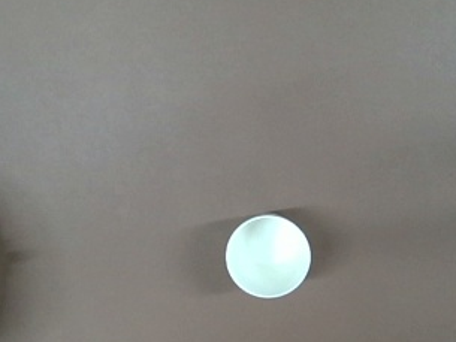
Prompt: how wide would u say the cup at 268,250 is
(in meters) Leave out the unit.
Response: 0.08

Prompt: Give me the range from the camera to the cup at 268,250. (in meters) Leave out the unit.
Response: 0.53

